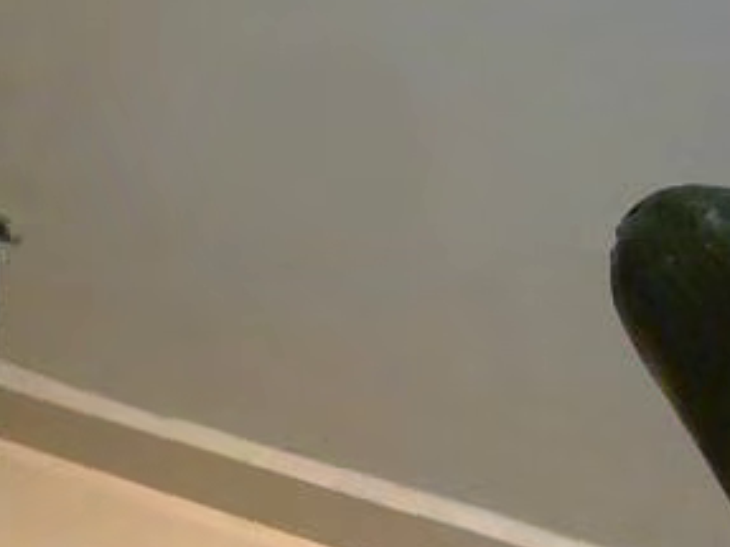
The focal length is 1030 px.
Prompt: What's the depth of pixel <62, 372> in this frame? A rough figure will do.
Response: 92 cm

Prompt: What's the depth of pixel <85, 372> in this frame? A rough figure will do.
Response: 91 cm

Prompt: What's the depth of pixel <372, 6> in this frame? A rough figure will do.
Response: 55 cm

